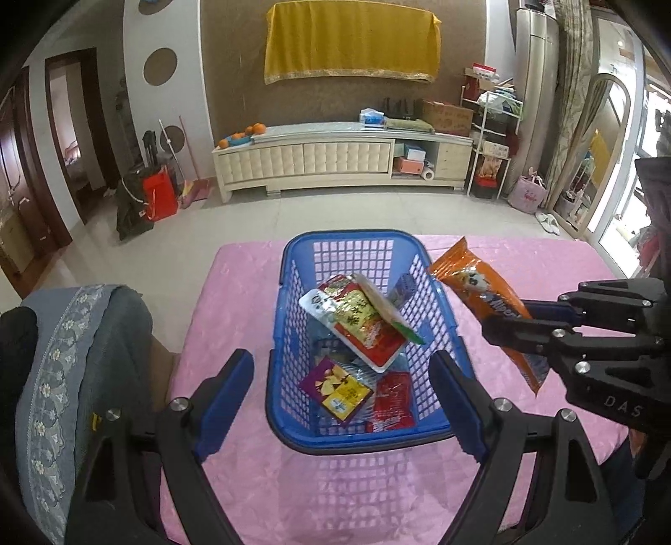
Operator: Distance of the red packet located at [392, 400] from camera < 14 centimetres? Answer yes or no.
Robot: no
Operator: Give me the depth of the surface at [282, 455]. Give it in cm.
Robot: approximately 24.1 centimetres
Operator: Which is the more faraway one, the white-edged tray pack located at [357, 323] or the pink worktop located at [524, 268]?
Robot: the pink worktop
